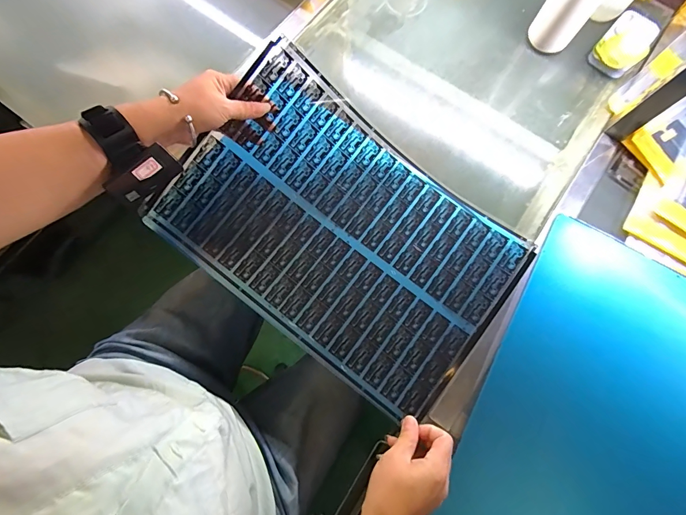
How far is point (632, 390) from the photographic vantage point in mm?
437

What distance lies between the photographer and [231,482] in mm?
344

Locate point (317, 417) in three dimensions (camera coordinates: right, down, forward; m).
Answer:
(-0.038, 0.231, 0.496)

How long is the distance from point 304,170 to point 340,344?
0.785 feet

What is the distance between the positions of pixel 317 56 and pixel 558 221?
0.443m

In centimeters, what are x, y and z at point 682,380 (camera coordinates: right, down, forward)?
(42.8, 15.5, 43.2)

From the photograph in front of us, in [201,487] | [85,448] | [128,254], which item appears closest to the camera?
[85,448]

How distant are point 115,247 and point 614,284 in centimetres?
137.0

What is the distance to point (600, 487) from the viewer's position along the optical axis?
0.402 metres

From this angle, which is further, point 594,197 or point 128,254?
point 128,254

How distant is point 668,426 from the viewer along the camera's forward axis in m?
0.419

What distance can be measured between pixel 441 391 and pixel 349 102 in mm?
395

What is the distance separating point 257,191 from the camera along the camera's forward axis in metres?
0.467

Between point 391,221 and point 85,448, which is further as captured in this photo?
point 391,221

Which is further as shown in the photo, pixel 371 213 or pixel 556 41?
pixel 556 41

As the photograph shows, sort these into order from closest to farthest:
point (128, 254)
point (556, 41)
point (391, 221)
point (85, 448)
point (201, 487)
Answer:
point (85, 448), point (201, 487), point (391, 221), point (556, 41), point (128, 254)

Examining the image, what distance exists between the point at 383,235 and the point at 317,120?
0.179 metres

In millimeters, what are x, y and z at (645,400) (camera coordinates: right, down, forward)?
(381, 180, 432)

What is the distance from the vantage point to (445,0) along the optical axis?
0.599m

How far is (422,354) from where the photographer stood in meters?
0.438

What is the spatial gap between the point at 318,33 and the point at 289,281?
40.9 cm

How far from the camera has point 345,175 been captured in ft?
1.570

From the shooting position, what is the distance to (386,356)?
0.436 m
